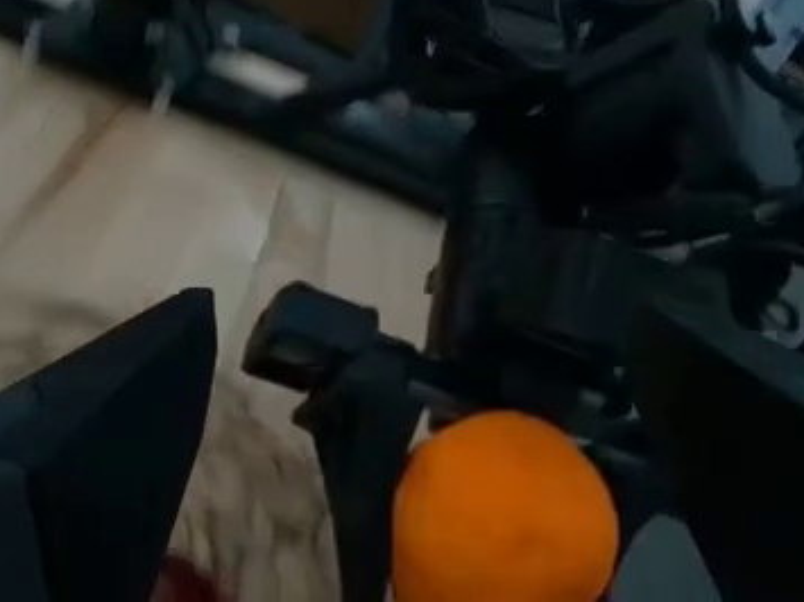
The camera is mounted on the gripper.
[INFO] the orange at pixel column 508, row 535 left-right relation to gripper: Right
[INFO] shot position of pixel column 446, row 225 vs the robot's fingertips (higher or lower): Higher
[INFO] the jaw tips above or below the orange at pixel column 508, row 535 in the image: Above
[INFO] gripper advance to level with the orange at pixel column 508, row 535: 60 millimetres
